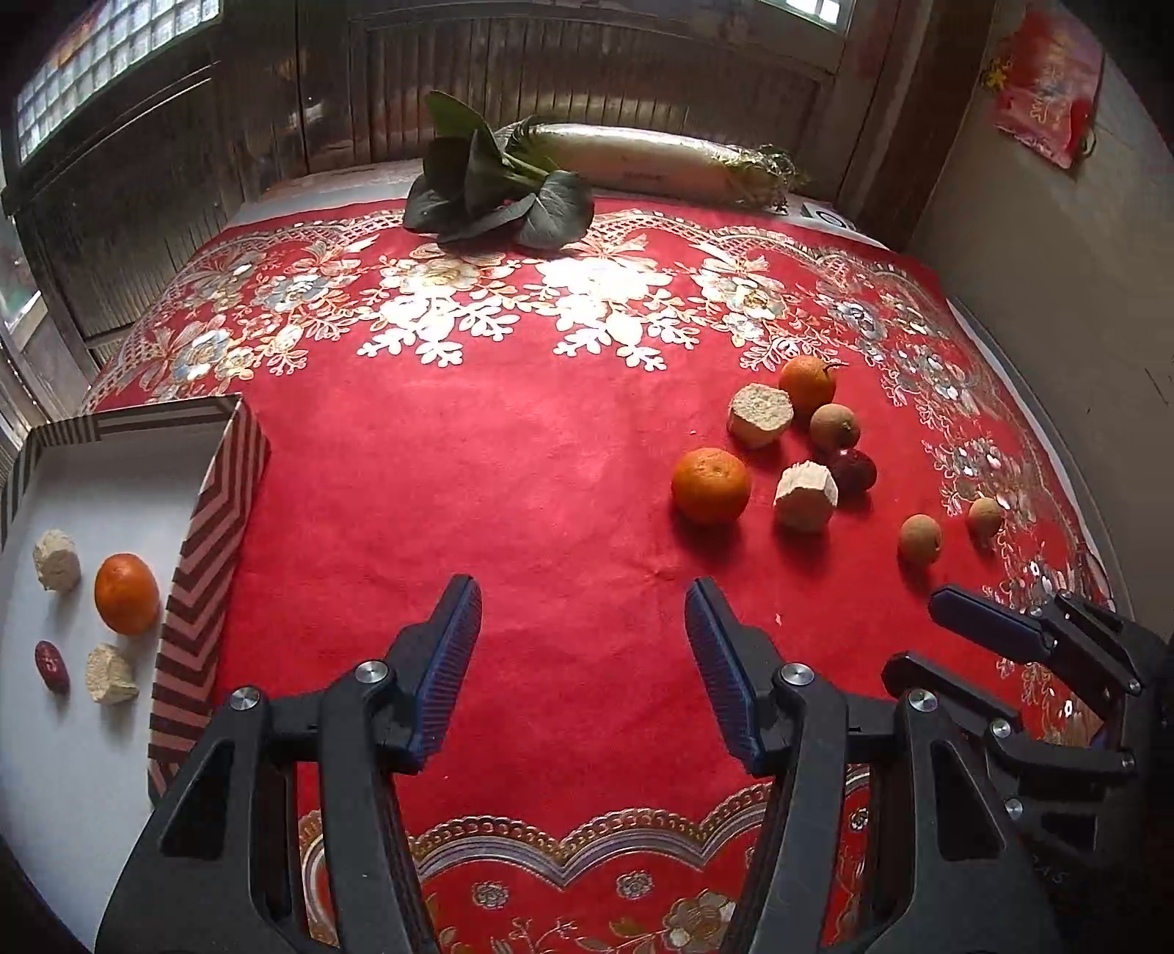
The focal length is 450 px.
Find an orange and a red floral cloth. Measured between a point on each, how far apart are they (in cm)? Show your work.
Orange: pixel (711, 481), depth ≈ 16.6 cm
Red floral cloth: pixel (491, 415), depth ≈ 20.2 cm
Difference in the image plane ≈ 9.5 cm
Depth difference = 20.2 - 16.6 = 3.6 cm
Total distance = √(difference in the image plane² + depth difference²) = √(9.5² + 3.6²) = 10.2 cm
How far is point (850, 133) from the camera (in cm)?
43.2
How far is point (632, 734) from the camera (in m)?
0.132
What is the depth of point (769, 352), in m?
0.257
